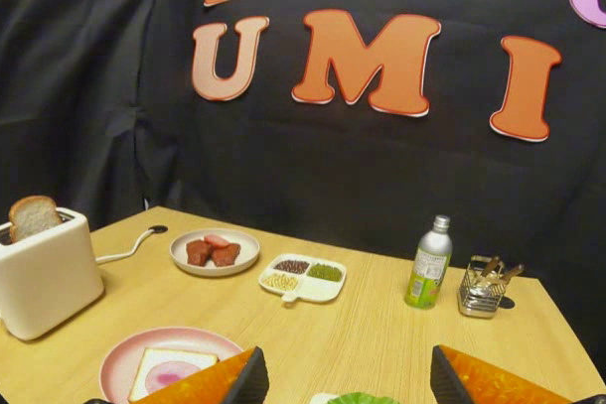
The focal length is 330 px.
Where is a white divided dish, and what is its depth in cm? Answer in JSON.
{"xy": [303, 279], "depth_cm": 63.4}
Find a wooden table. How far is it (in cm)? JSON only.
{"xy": [323, 345], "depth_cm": 46.3}
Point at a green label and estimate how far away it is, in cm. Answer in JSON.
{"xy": [428, 264], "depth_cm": 56.5}
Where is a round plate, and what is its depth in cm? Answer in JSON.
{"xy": [215, 252], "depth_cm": 68.7}
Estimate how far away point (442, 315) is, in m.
0.578
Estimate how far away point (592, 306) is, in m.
0.782
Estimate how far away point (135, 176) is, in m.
1.077
